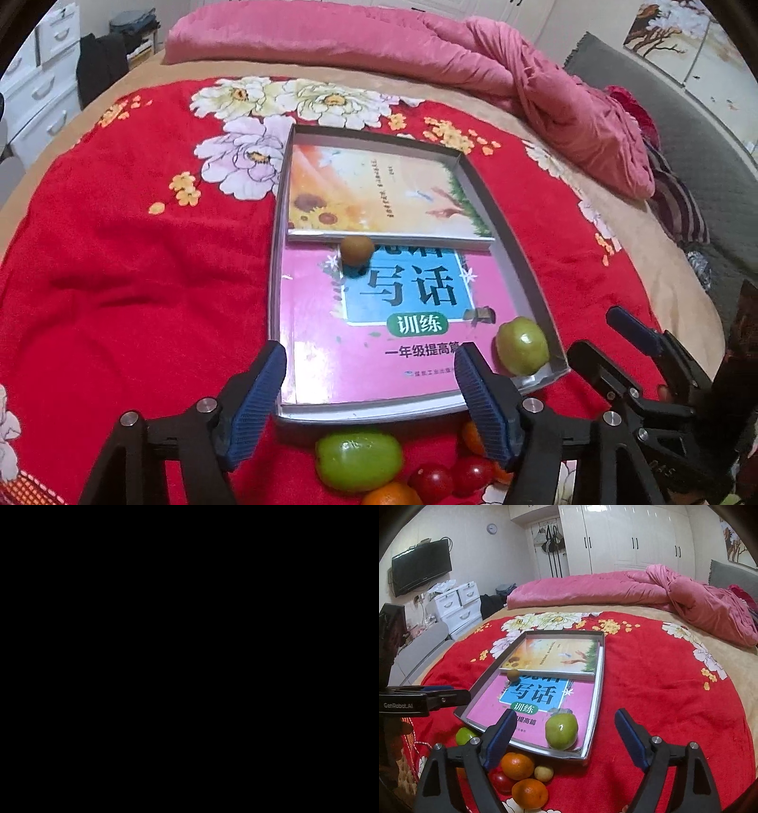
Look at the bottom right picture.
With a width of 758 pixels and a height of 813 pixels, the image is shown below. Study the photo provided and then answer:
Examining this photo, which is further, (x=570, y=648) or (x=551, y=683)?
(x=570, y=648)

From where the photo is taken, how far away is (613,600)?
61.3cm

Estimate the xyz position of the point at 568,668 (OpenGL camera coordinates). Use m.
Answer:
(0.002, 0.005, -0.274)

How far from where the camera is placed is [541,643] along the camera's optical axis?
0.369 metres

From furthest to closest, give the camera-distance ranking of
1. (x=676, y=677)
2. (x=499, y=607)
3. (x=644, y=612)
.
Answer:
1. (x=499, y=607)
2. (x=644, y=612)
3. (x=676, y=677)

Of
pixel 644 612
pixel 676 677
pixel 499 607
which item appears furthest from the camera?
pixel 499 607

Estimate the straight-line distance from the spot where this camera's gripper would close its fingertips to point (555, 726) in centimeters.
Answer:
3.9

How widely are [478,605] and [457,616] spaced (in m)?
0.311

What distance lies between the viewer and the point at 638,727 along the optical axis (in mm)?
78

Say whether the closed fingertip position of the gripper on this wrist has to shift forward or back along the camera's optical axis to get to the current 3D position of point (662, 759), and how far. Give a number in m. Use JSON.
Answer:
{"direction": "back", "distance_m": 0.080}

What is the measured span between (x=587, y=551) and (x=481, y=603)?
1896mm

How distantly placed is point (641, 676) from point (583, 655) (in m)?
0.128

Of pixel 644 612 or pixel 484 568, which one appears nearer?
pixel 644 612

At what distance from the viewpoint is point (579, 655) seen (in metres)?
0.311

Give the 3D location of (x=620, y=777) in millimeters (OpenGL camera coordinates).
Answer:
(61, -122, -126)

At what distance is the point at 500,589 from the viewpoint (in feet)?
6.086

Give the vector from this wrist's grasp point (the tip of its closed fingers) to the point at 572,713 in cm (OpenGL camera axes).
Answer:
(0.7, -2.6, -8.0)

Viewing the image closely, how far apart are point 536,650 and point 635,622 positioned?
0.307 metres

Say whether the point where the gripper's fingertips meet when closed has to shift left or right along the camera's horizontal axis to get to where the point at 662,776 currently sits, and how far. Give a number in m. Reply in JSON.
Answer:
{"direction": "right", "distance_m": 0.040}

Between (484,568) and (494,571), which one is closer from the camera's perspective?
(484,568)

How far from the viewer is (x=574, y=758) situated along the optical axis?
0.420ft

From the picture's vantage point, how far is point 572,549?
6.150 feet

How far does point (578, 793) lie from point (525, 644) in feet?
1.163

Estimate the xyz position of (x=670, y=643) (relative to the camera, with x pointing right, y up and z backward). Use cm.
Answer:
(26.0, 7.0, -29.6)

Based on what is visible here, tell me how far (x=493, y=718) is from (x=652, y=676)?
28.7 centimetres

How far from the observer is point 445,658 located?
39.7 centimetres

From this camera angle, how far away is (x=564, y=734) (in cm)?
14.7
